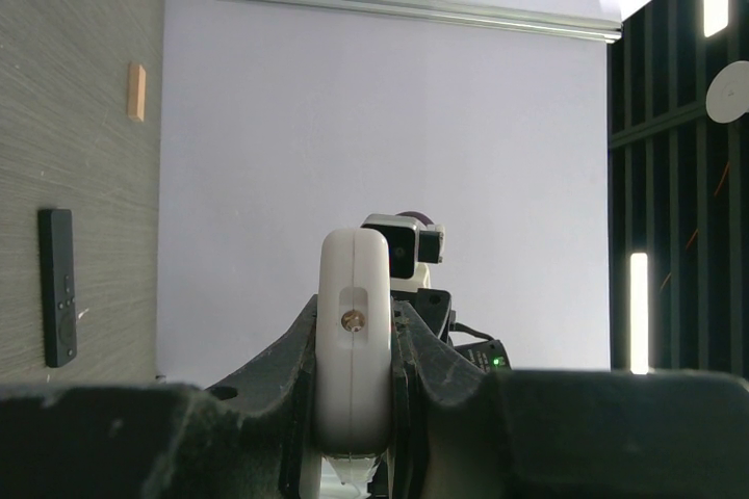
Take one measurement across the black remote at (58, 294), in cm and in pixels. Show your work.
Real size ≈ 15.3 cm
Edges: (54, 207), (62, 366)
Apparent size = √((62 − 54)² + (366 − 207)²) = 159 px
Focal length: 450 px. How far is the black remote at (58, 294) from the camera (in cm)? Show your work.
Depth = focal length × real size ÷ apparent size = 450 × 15.3 ÷ 159 = 43.3 cm
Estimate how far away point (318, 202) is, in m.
0.865
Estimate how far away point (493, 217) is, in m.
0.926
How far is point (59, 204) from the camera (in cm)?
44.3
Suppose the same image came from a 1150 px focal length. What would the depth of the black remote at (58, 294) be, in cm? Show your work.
Depth = focal length × real size ÷ apparent size = 1150 × 15.3 ÷ 159 = 110.7 cm
